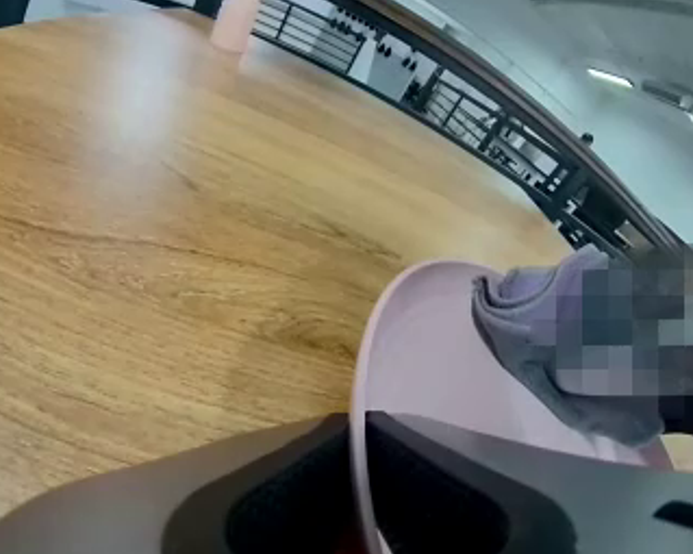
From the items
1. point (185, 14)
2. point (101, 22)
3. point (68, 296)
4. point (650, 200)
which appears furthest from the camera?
point (650, 200)

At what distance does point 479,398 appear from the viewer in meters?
0.17

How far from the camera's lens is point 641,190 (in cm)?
400.7

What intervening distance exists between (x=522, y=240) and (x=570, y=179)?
32.10 inches

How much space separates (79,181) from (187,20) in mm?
550

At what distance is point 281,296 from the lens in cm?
15.6

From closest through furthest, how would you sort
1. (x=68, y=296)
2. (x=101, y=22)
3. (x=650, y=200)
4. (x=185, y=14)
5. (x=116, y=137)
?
1. (x=68, y=296)
2. (x=116, y=137)
3. (x=101, y=22)
4. (x=185, y=14)
5. (x=650, y=200)

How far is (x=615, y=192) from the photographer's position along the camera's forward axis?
97.6 centimetres

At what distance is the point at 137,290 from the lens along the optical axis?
120 millimetres

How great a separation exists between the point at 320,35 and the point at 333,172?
5.47m

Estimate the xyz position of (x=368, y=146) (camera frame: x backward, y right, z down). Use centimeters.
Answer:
(-38.3, 2.7, -16.1)

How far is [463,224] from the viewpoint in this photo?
35.5cm

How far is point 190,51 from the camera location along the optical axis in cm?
34.3

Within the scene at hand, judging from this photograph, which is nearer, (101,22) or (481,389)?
(481,389)

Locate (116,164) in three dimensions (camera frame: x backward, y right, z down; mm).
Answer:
(-157, -131, -62)

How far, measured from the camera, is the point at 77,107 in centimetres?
16.9

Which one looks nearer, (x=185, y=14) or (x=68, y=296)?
(x=68, y=296)

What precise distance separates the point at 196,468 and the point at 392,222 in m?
0.23

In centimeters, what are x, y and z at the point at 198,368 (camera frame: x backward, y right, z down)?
(-11.3, -5.4, 3.4)

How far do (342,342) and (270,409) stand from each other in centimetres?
5.0

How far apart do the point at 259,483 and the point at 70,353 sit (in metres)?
0.08

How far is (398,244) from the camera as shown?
0.811 feet
